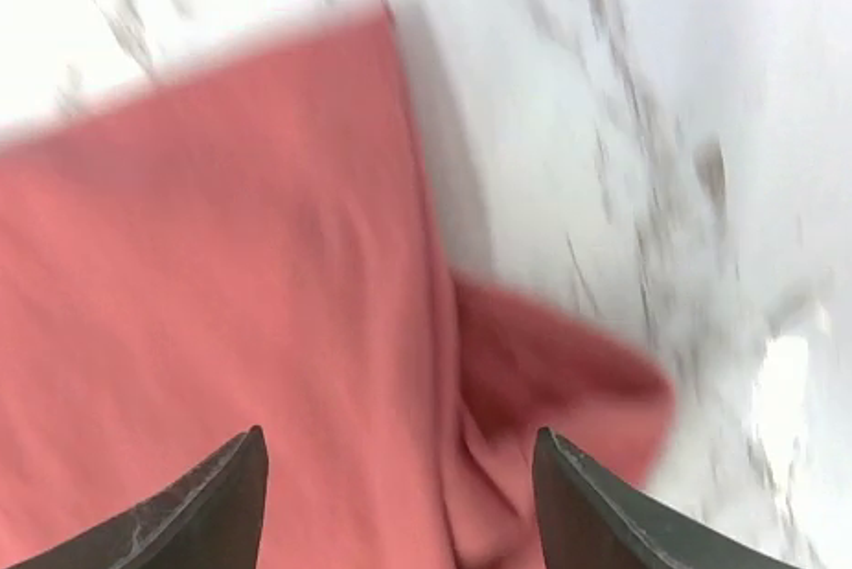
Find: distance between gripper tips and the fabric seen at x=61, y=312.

6.0 inches

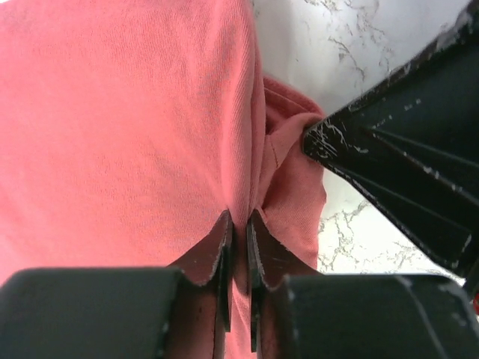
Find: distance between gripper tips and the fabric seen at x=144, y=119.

2.6 inches

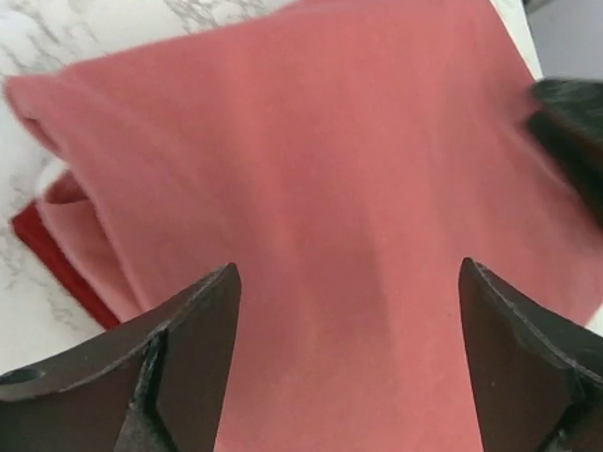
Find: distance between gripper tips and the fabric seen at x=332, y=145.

4.2 inches

